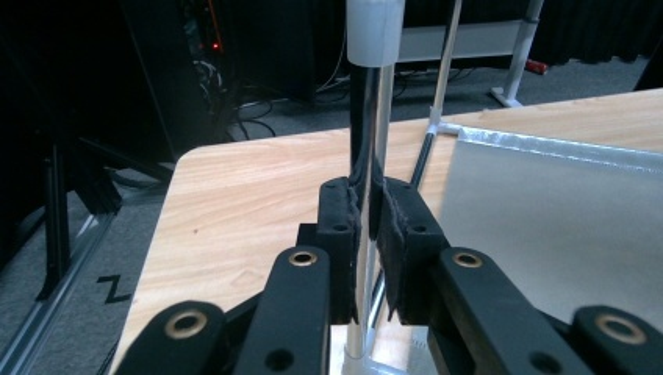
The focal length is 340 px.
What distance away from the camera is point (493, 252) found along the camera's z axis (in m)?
0.24

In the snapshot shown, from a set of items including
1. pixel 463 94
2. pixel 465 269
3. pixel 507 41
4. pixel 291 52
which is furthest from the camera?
pixel 463 94

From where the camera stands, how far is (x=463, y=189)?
28.9 cm

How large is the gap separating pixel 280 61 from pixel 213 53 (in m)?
0.40

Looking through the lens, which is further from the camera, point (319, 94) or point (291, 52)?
point (319, 94)

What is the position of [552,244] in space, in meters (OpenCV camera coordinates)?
(0.159, 0.041, 0.241)

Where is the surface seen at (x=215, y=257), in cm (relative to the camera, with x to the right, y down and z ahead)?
(-8.6, 5.1, 24.9)

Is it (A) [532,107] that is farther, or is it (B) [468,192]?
(A) [532,107]

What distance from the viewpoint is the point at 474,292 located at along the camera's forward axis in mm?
62

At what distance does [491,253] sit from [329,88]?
172.1cm

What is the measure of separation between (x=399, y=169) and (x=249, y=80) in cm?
147.6

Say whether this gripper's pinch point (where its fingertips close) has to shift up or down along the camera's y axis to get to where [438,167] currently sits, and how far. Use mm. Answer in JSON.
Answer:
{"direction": "up", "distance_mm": 25}

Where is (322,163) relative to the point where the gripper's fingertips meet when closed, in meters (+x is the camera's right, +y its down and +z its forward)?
(-0.019, -0.030, 0.217)

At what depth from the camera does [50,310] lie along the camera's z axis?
0.91m

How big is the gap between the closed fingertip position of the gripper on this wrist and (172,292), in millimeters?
178

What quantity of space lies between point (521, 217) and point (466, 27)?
4.967ft

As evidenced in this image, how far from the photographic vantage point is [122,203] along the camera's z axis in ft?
4.03

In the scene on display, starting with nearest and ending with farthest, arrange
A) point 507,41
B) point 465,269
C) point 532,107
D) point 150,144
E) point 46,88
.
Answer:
1. point 465,269
2. point 532,107
3. point 46,88
4. point 150,144
5. point 507,41

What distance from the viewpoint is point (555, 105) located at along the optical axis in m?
0.39

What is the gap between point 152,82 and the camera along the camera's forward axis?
40.71 inches

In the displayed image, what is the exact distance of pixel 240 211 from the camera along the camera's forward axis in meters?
0.28

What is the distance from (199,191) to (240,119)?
4.794ft

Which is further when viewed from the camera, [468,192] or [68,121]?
[68,121]

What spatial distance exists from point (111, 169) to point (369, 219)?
1.35 metres

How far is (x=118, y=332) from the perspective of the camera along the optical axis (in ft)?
2.82

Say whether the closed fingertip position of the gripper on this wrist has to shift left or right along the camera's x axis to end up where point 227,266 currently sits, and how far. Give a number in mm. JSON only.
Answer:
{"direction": "left", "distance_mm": 85}

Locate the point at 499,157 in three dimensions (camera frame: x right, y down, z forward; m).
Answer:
(0.161, -0.029, 0.323)
